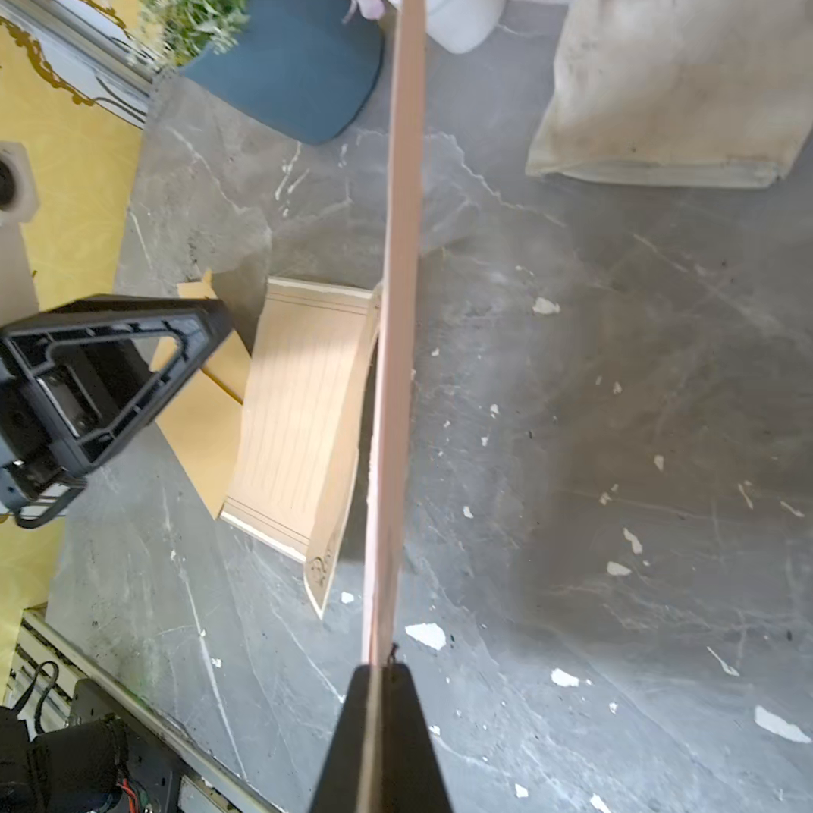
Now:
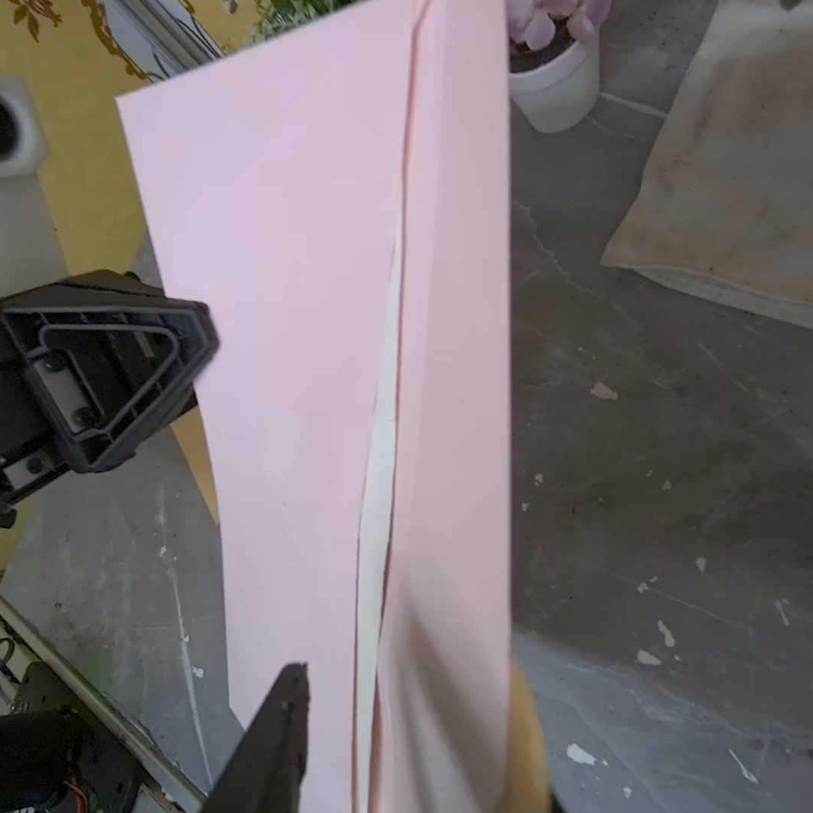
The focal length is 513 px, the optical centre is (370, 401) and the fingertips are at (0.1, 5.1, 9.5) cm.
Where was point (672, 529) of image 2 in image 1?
[627, 432]
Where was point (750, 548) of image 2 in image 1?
[706, 435]
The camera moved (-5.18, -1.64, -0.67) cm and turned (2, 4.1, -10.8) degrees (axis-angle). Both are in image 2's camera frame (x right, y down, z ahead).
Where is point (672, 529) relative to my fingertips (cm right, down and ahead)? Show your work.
In image 1: (627, 432)
Lens distortion: small
Without the rotation = (627, 432) rotated by (-2, -4.1, 10.8) degrees = (572, 492)
Parallax in x = 572 - 672 = -100 px
Pixels from centre = 572 - 370 = 202 px
Depth = (focal length * move right - pixels from centre * move ahead) / parallax = (513 * (-5.18) - 202 * (-0.67)) / (-100) = (-2657.34 - (-135.34)) / (-100) = -2522 / (-100) = 25.2 cm
Right of the camera: about 14.8 cm
Down from the camera: about 5.9 cm
Offset = (right, down, depth) - fingertips = (14.8, 5.9, 25.2) - (0.1, 5.1, 9.5) = (14.7, 0.8, 15.7) cm
Between the fingers? no
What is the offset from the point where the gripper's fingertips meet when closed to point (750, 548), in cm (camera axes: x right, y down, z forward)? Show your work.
In image 1: (706, 435)
Lens distortion: small
Without the rotation = (706, 435) rotated by (-2, -4.1, 10.8) degrees = (644, 508)
Parallax in x = 644 - 750 = -106 px
Pixels from centre = 644 - 370 = 274 px
Depth = (focal length * move right - pixels from centre * move ahead) / parallax = (513 * (-5.18) - 274 * (-0.67)) / (-106) = (-2657.34 - (-183.58)) / (-106) = -2473.76 / (-106) = 23.3 cm
Right of the camera: about 17.2 cm
Down from the camera: about 6.3 cm
Offset = (right, down, depth) - fingertips = (17.2, 6.3, 23.3) - (0.1, 5.1, 9.5) = (17.1, 1.2, 13.8) cm
Between the fingers? no
